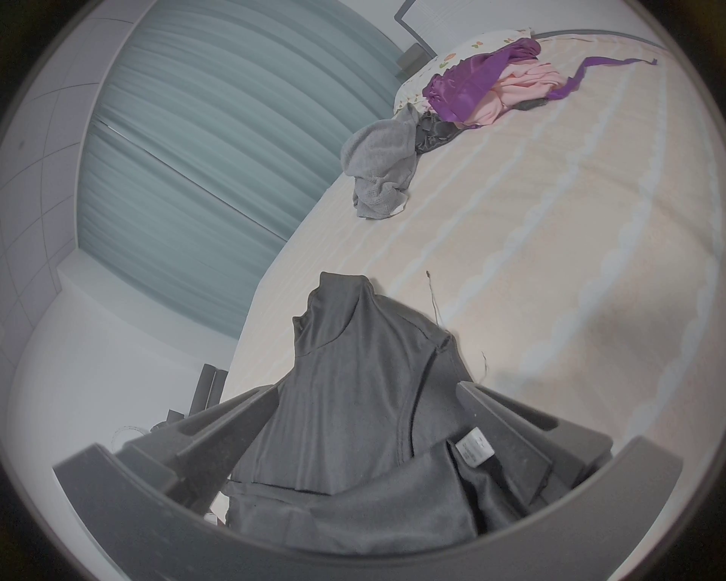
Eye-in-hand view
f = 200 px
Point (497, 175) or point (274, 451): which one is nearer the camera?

point (497, 175)

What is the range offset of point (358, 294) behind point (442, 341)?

11.0 cm

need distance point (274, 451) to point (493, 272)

36.9 cm

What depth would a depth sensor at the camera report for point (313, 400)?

23.6 cm

